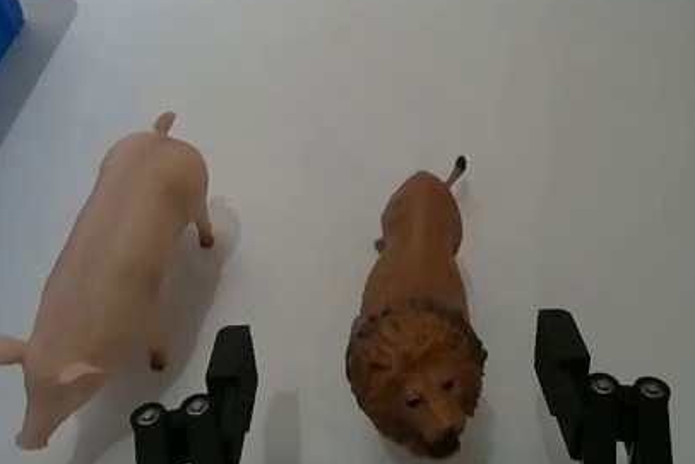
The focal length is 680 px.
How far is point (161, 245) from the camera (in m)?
0.192
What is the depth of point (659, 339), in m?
0.223
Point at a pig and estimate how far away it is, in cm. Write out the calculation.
Position in the image: (98, 312)
Edges: (22, 424), (204, 161)
Span in the image = sqrt((204 - 22)^2 + (424 - 161)^2) = 320 px
Physical span ≈ 8.7 cm
Depth = focal length * physical span / span in the image = 680 * 8.7 / 320 = 18.5 cm
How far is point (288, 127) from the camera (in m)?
0.271
